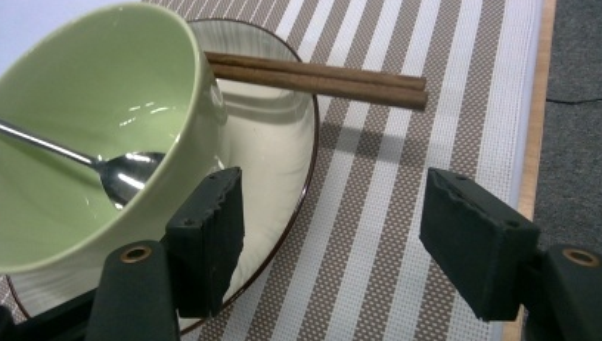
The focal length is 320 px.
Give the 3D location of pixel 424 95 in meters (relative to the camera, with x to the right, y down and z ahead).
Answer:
(0.048, -0.029, 0.124)

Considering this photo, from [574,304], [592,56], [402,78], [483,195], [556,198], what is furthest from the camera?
[592,56]

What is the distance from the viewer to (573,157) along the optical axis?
0.731m

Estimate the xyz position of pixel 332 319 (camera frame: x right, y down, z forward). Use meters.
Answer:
(0.014, 0.064, 0.137)

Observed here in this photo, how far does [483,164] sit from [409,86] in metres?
0.054

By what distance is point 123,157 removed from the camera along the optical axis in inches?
6.14

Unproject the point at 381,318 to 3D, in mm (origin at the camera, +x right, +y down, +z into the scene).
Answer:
(34, 62, 132)

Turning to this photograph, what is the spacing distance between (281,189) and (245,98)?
0.067 meters

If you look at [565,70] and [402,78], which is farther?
[565,70]

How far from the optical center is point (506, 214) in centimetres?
7.0

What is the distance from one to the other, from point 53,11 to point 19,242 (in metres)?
0.307

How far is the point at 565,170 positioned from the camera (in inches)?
28.56

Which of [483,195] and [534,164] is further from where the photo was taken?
[534,164]

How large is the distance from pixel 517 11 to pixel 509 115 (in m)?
0.068

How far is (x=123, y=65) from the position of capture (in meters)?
0.171

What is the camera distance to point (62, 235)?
0.150 m

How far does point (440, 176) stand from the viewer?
89 mm

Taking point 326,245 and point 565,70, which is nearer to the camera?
point 326,245

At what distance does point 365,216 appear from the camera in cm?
15.1

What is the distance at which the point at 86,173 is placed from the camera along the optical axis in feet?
0.596

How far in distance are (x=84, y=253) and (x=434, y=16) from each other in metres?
0.207

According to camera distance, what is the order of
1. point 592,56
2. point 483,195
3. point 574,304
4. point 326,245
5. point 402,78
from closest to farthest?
point 574,304
point 483,195
point 402,78
point 326,245
point 592,56
